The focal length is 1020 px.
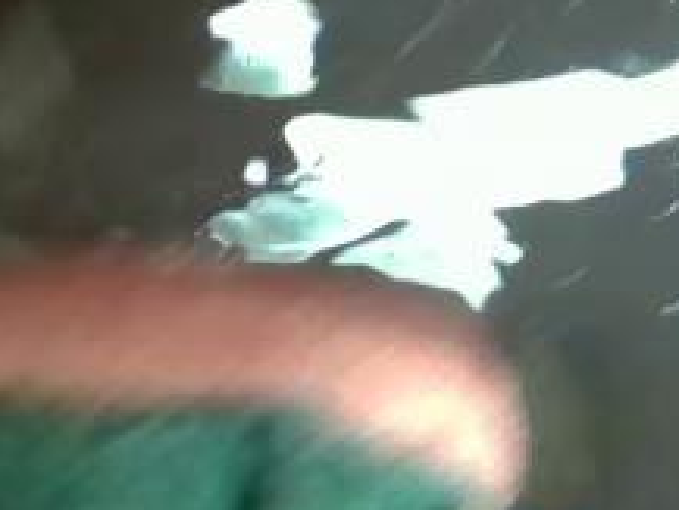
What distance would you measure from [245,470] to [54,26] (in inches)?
1.42

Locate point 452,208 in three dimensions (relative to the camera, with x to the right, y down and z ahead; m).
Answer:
(0.008, -0.004, 0.085)

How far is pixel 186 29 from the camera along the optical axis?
0.08 meters

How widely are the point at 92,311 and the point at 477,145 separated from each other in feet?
0.11

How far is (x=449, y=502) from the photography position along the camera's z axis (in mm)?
79

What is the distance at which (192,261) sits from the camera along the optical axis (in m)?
0.08

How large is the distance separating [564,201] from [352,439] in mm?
26

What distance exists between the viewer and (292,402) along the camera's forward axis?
0.07m

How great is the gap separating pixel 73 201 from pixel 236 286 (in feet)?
0.05

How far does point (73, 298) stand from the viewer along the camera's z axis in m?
0.07

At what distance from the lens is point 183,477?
7.3cm

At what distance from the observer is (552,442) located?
3.61 inches

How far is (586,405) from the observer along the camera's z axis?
9.1 centimetres

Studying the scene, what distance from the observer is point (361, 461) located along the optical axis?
7.6 cm

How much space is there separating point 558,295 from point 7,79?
4.7cm

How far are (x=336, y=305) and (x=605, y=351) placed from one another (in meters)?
0.03

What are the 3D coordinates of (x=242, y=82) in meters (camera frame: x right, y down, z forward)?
(-0.008, -0.013, 0.079)

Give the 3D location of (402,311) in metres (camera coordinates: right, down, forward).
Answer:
(0.004, 0.004, 0.081)
